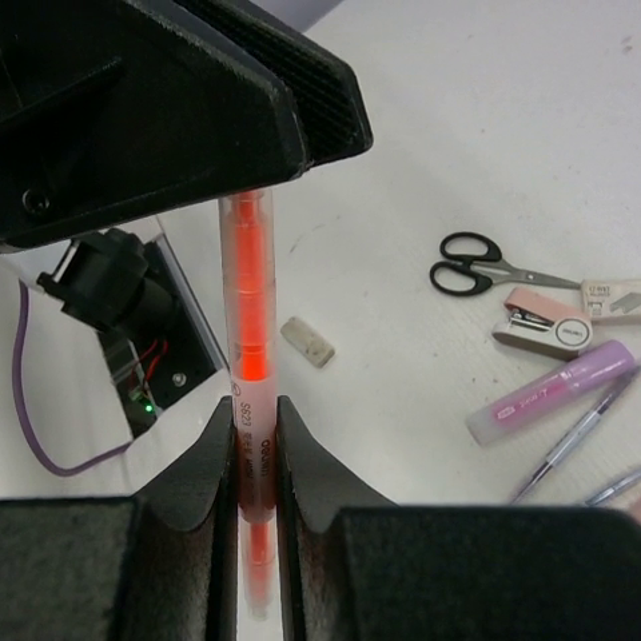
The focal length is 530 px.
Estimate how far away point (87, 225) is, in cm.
10.6
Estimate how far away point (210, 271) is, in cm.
57.1
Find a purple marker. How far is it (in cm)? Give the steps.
Location: (608, 361)
Edges: (473, 434), (628, 350)
Span in pixels = sqrt((628 - 473)^2 + (434 - 350)^2) = 176 px
True span ≈ 11.9 cm
Depth = focal length * true span / span in pixels = 530 * 11.9 / 176 = 35.8 cm
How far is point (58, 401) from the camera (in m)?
0.596
